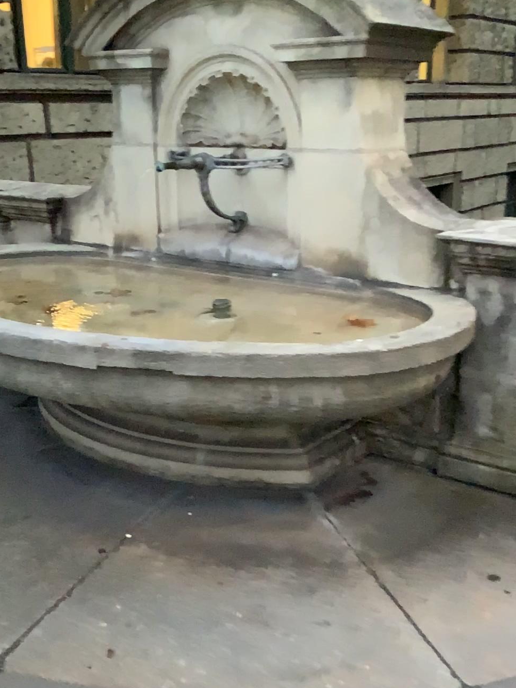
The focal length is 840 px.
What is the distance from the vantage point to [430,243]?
3555mm

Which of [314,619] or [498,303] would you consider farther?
[498,303]

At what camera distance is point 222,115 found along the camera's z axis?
165 inches

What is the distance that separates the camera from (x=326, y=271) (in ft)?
12.8

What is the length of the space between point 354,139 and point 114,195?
1.54 meters

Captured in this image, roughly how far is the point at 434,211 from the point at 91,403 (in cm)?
164

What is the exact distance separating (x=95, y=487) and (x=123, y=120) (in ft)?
6.61

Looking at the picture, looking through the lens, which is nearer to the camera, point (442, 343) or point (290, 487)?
point (442, 343)

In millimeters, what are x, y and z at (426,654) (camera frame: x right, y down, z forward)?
(501, 924, 2473)

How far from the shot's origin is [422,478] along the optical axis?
11.9 feet

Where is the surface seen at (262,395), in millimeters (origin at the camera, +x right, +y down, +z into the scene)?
(16, 173, 2835)

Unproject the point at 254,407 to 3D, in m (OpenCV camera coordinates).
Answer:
(-0.01, 0.22, 2.87)

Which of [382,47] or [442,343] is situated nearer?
[442,343]

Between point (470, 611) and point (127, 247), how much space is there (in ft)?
9.09

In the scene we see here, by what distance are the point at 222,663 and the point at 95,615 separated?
480 millimetres

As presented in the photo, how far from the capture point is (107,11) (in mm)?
4213

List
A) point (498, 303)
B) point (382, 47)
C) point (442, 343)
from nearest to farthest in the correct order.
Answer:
point (442, 343) < point (498, 303) < point (382, 47)

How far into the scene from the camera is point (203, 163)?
4155 mm

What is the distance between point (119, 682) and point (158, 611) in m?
0.36

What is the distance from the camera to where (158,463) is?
11.9 ft

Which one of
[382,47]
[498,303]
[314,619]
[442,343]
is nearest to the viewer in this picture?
[314,619]

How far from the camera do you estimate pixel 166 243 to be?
448 centimetres

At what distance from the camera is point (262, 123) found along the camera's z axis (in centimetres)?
404
